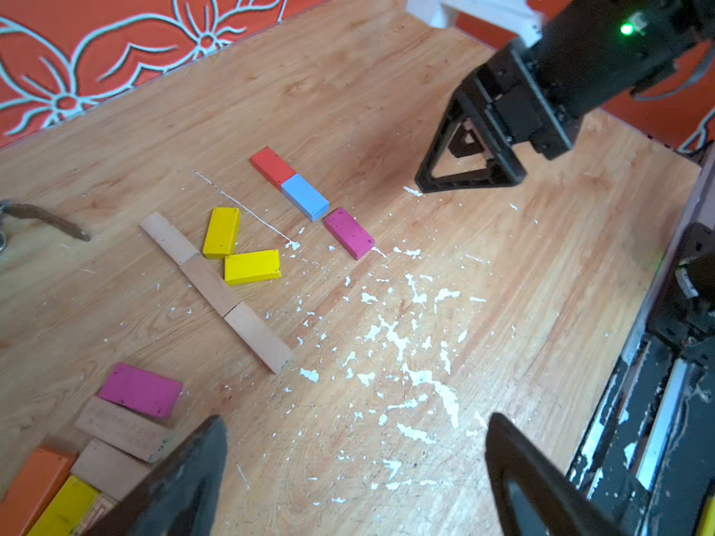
Query: Now find how far the point at (x=608, y=468) is from the point at (x=365, y=35). In inches, please.
Result: 27.0 inches
Query: Give me the range from the camera to the point at (x=264, y=202). In inches, please.
Result: 15.0 inches
Query: Say which is more distant from the camera: the point at (x=365, y=35) or the point at (x=47, y=272).
Result: The point at (x=365, y=35)
